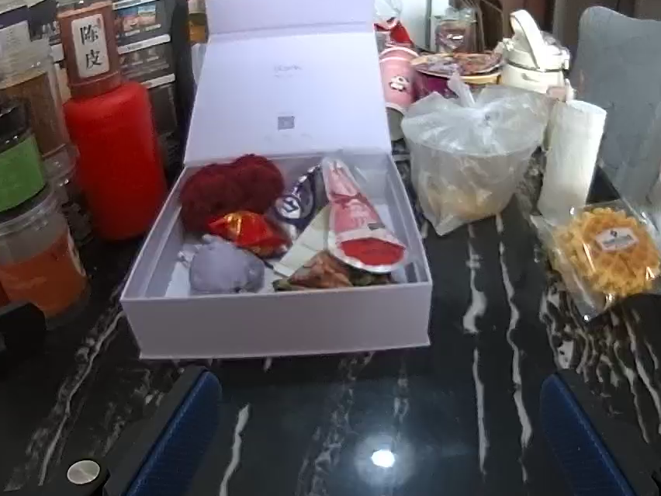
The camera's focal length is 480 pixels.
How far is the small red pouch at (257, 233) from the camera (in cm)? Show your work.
True span ≈ 6.8 cm
Edge pixels: (219, 216), (286, 247)
Apparent span = sqrt((286 - 219)^2 + (247 - 216)^2) = 74 px
Depth = focal length * true span / apparent span = 480 * 6.8 / 74 = 44.1 cm
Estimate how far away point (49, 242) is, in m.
0.32
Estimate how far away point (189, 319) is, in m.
0.31
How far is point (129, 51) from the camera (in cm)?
46.6
